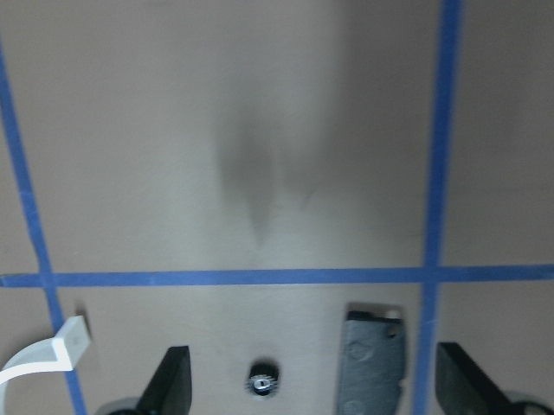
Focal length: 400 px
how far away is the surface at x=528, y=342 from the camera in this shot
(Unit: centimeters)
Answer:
24.7cm, roughly.
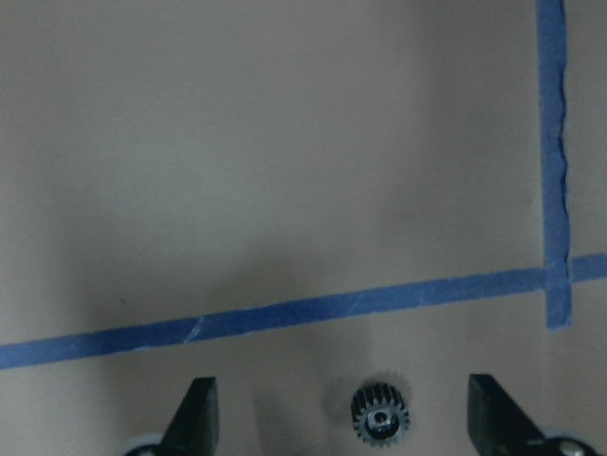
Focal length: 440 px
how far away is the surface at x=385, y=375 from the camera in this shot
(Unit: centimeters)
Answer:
17.4cm, roughly.
